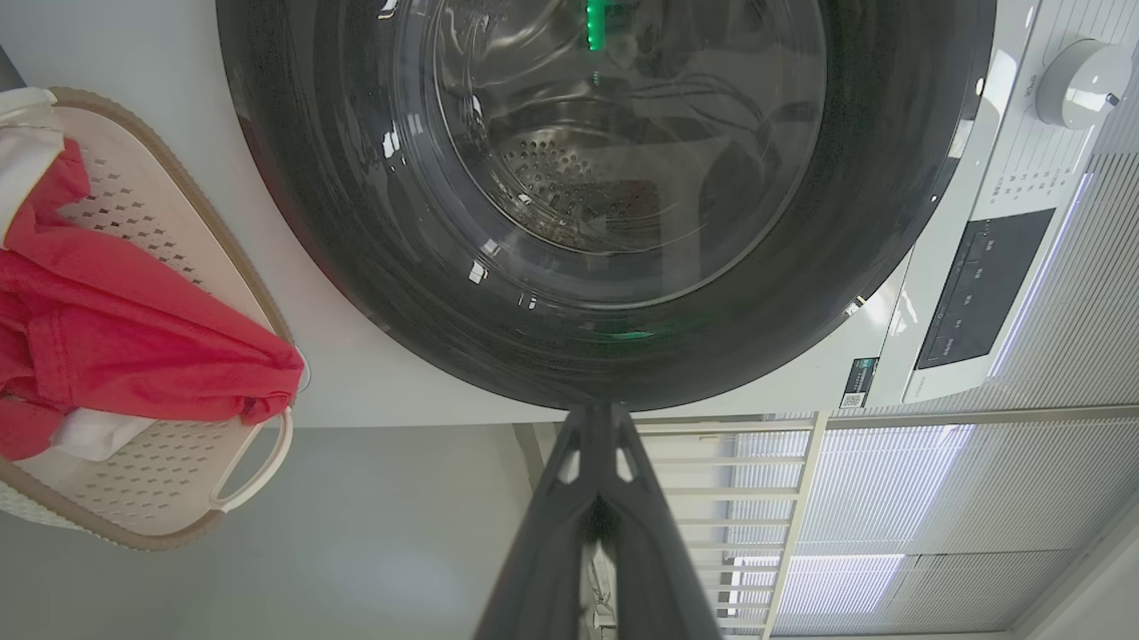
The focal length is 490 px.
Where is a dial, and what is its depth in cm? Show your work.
Pixel: (1077, 81)
Edge pixels: (1071, 128), (1093, 40)
Apparent span = sqrt((1093 - 1071)**2 + (128 - 40)**2) = 91 px
Real span ~ 5.7 cm
Depth = focal length * real span / apparent span = 490 * 5.7 / 91 = 30.7 cm
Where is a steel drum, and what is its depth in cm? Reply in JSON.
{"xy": [576, 177], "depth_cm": 39.9}
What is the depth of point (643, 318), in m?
0.412
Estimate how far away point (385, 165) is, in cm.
35.7
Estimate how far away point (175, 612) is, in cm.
44.7
